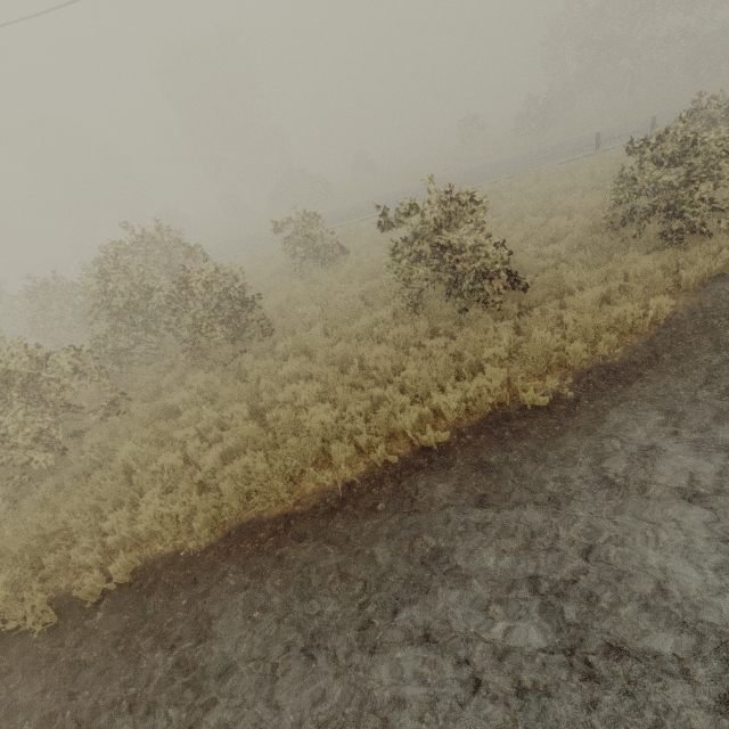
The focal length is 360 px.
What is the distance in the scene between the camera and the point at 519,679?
3234 mm

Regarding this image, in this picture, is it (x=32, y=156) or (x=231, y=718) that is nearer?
(x=231, y=718)

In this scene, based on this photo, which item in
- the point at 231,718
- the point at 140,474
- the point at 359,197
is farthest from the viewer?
the point at 359,197

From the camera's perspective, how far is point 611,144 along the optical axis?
1903cm

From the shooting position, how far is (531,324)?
22.6ft

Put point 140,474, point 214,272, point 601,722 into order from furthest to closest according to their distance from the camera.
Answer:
point 214,272 → point 140,474 → point 601,722

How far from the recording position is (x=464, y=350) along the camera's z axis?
271 inches

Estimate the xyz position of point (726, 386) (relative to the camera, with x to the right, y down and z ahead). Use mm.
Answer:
(5077, 312, 5117)

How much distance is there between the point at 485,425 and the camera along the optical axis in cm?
570

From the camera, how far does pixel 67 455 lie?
25.6 feet

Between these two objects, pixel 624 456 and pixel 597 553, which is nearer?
pixel 597 553

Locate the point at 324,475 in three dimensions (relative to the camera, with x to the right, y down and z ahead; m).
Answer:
(-0.64, 1.75, 5.73)

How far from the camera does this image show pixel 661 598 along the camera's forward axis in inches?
135

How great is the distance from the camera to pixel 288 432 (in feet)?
21.9

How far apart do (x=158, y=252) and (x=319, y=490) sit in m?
10.9

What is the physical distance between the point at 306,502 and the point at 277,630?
5.29 ft

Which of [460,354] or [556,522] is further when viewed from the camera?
[460,354]

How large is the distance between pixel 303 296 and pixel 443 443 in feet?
25.6

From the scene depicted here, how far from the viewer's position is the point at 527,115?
3030 centimetres

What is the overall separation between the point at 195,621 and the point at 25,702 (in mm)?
1997
